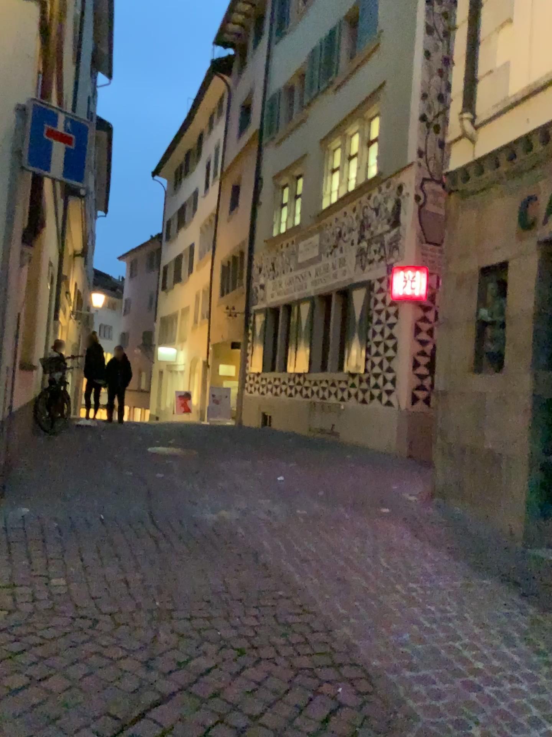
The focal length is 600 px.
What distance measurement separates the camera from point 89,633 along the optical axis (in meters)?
2.78

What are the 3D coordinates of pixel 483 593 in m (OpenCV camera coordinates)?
(1.33, 1.48, 3.85)

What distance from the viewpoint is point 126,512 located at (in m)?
4.74

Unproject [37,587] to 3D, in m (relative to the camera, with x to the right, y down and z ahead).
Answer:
(-1.26, 1.20, 3.20)

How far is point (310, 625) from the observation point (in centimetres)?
318

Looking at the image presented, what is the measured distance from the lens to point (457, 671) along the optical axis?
2.89 meters

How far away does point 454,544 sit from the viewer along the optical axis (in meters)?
4.73

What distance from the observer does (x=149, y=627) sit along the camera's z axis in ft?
9.55

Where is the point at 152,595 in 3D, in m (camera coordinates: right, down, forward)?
(-0.66, 1.28, 3.28)

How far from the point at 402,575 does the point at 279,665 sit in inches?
61.0

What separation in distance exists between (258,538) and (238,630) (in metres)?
1.52

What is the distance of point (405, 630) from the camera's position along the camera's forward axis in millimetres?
3252

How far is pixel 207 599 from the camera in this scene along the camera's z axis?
3.34 m

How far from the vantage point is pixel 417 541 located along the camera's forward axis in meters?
4.77
